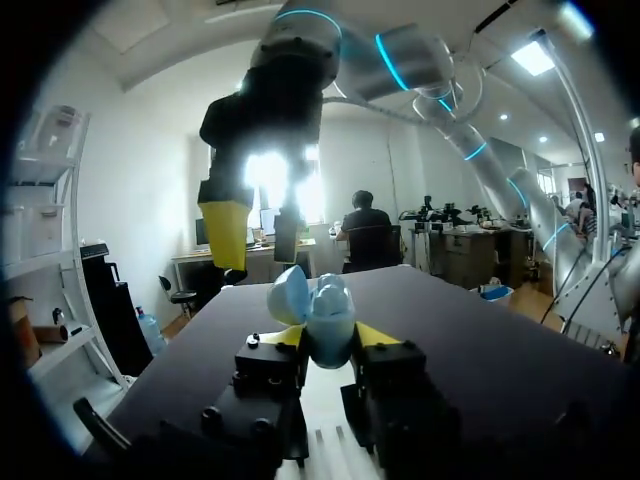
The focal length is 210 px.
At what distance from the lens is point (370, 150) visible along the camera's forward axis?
2.812m

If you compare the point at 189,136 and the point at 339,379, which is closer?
the point at 339,379

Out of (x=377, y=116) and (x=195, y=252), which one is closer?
(x=195, y=252)

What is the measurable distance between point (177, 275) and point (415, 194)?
132.45 inches

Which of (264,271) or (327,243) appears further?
(327,243)

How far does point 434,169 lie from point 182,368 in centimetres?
319.0

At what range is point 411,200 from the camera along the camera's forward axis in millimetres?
2931

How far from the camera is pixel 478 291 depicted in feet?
4.139

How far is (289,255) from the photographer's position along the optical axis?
0.642 ft

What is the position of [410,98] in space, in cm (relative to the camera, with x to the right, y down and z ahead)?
(110.5, -199.2, 220.8)

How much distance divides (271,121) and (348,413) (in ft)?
0.848

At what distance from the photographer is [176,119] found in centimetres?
184.4

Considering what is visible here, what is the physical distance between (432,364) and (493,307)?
0.731 ft

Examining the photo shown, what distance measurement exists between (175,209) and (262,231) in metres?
1.256

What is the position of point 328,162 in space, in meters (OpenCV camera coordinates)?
(-0.013, -1.140, 2.776)

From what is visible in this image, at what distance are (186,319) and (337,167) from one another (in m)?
2.822

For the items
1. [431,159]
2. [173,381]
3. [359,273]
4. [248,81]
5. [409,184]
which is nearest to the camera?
[248,81]

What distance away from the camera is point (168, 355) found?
10.01 inches

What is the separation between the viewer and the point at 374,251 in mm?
1707

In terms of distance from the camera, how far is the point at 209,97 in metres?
1.694

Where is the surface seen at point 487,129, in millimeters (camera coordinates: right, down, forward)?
(2454, -1787, 2205)

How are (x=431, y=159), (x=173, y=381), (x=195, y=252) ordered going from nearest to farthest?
1. (x=173, y=381)
2. (x=195, y=252)
3. (x=431, y=159)

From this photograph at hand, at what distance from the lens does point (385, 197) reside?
2.912 m
